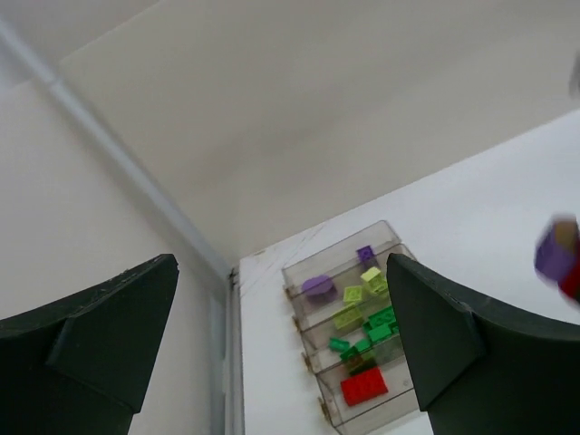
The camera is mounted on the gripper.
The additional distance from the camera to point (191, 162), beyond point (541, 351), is 66 cm.
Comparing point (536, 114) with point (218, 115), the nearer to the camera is point (218, 115).
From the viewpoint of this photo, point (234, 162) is 73 cm away.
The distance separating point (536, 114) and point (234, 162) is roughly 67 cm.
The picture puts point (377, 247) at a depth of 72 cm.
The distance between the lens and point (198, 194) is 76 cm.
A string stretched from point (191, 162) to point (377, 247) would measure 41 cm.
